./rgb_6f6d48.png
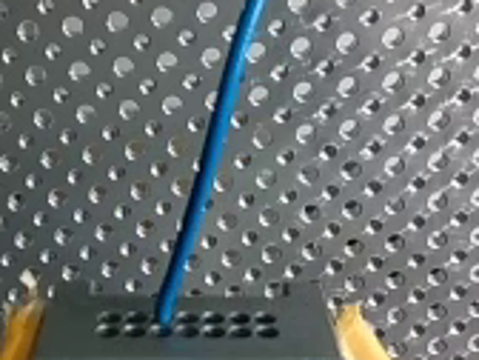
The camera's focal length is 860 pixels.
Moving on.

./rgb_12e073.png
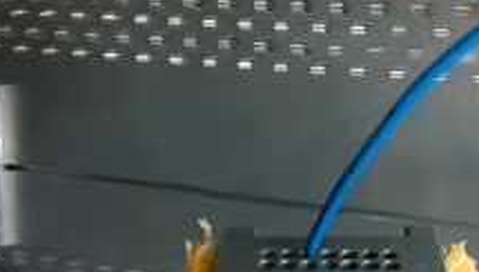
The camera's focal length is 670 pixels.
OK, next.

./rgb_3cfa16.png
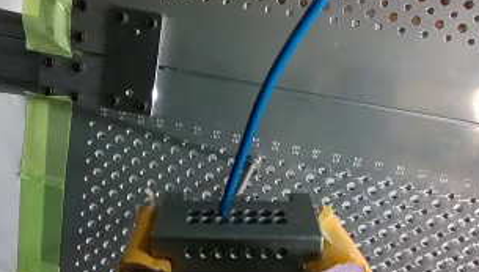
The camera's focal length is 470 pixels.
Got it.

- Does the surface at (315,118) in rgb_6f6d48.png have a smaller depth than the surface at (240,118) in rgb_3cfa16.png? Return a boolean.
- True
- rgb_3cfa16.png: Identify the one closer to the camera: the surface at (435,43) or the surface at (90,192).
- The surface at (435,43).
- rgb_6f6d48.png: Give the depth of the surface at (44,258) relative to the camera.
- Around 0.417m.
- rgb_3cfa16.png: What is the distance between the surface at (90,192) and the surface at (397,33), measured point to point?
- Around 0.345m.
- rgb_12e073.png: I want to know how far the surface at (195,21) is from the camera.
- Around 0.357m.
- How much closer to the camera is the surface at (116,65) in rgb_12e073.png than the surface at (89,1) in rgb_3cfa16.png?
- 0.085m.
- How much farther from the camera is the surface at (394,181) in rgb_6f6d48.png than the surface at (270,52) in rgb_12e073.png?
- 0.071m.
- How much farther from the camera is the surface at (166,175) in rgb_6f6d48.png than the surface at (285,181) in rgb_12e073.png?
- 0.060m.
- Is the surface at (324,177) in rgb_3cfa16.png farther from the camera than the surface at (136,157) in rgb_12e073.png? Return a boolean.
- True
